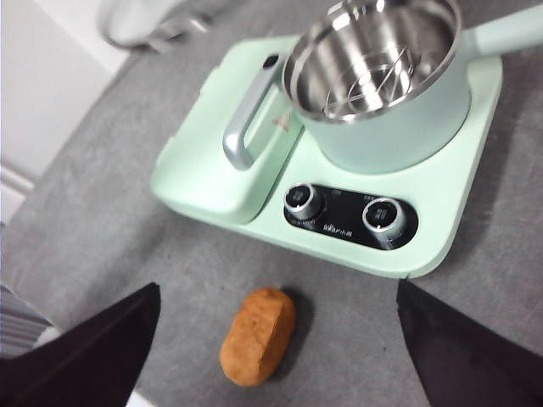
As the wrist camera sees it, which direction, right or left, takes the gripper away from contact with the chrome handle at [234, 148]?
right
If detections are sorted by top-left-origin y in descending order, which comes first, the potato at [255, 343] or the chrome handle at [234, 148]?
the potato
